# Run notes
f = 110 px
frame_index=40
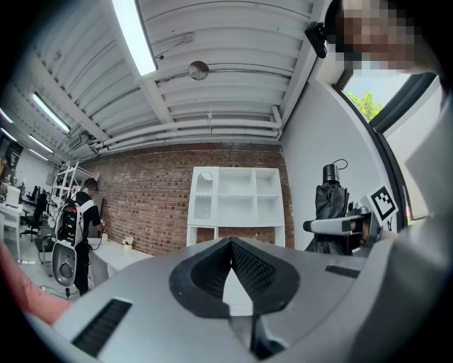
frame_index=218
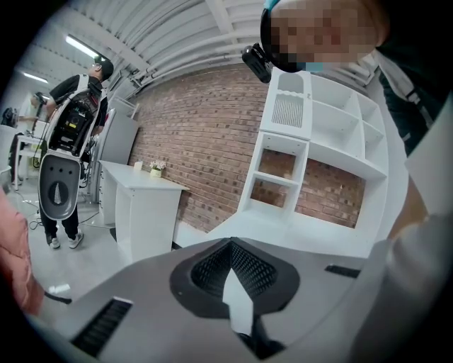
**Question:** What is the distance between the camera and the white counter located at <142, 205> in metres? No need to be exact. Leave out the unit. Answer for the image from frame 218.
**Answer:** 0.6

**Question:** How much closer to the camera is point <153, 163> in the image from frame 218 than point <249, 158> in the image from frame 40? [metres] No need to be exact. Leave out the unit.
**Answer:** 0.6

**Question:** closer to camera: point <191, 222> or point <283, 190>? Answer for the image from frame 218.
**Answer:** point <283, 190>

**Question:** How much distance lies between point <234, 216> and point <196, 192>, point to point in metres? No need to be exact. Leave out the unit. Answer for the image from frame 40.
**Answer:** 0.5

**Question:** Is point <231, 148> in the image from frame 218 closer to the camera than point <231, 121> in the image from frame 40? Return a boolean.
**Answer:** true

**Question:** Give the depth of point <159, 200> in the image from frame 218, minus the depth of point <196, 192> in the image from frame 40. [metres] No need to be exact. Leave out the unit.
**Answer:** -0.4

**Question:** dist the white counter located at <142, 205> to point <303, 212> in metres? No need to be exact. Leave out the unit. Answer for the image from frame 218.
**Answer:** 1.2

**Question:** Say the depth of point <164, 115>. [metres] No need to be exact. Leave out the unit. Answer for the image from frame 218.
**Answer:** 1.3

